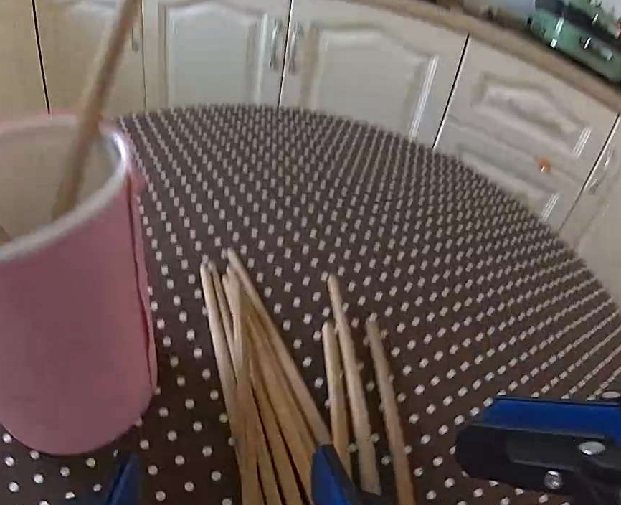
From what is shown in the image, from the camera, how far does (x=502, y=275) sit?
296 mm

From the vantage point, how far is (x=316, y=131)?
0.40m

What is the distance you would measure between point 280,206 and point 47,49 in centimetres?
131.4

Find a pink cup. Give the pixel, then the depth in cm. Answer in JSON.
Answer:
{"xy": [34, 290], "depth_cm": 9.6}

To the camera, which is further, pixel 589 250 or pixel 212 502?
pixel 589 250

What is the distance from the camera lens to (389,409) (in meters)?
0.19

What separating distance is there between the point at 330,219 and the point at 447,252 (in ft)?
0.28

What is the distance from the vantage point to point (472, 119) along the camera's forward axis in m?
1.01

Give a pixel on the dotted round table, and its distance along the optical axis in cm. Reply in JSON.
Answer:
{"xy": [399, 225], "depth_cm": 30.9}

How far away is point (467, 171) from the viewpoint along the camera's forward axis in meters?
0.40

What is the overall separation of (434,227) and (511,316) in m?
0.09

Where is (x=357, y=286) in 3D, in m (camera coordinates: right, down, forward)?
(0.027, 0.019, 0.252)

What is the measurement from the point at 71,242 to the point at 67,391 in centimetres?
5.8

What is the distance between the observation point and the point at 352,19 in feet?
3.07

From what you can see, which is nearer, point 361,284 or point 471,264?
point 361,284

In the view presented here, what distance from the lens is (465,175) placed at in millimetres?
399

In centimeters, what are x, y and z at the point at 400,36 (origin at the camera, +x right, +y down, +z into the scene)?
(22.6, -50.8, 93.1)

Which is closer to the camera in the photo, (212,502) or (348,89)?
(212,502)

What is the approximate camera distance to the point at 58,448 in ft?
0.46
